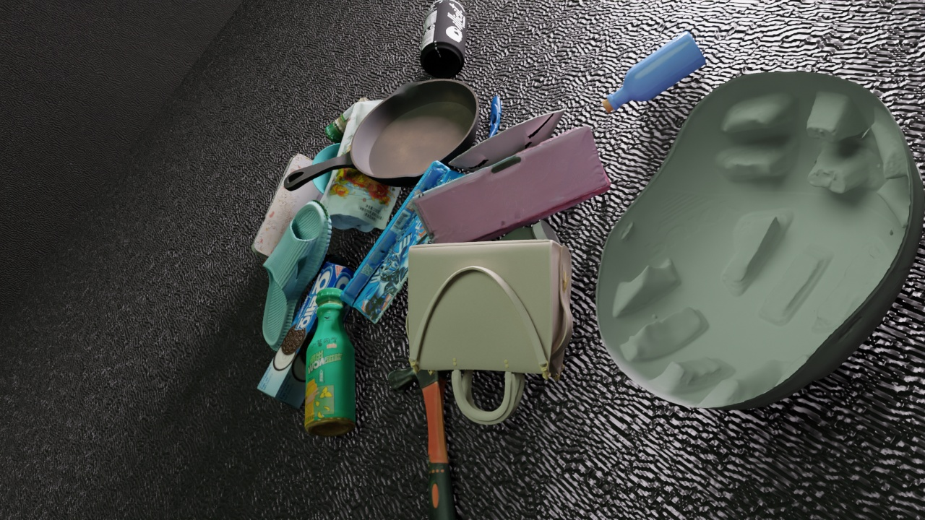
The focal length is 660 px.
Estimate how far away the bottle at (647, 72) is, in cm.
83.9
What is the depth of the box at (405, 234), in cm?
94.8
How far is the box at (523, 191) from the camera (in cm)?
80.9
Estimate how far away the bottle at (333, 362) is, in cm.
93.7
